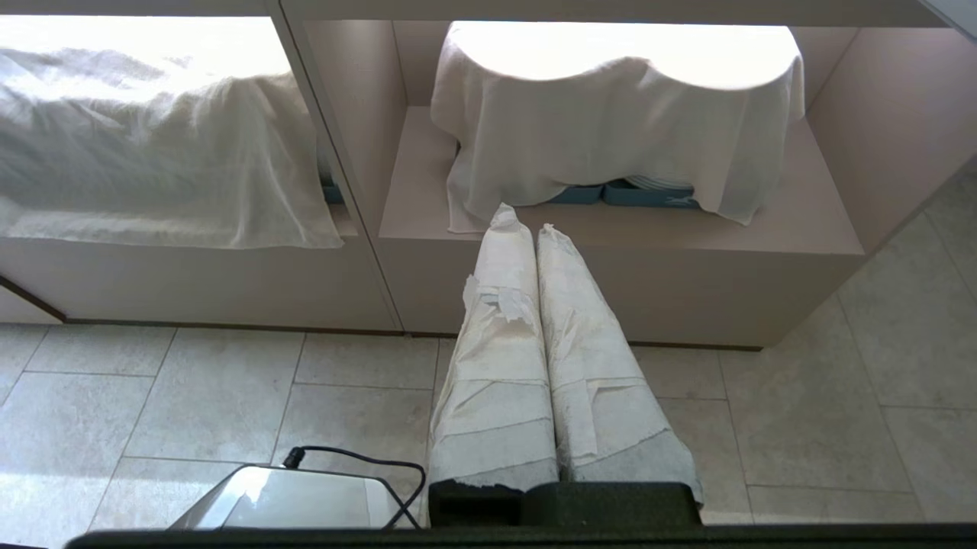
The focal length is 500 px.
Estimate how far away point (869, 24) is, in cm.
49.3
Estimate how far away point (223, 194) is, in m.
0.83
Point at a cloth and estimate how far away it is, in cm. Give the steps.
Position in the image: (578, 104)
Endpoints: (439, 126), (786, 126)
Apparent size = 786 - 439 = 347 px
Physical size ≈ 54.0 cm
Depth = focal length * physical size / apparent size = 500 * 54.0 / 347 = 77.8 cm
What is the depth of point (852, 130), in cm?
85.5
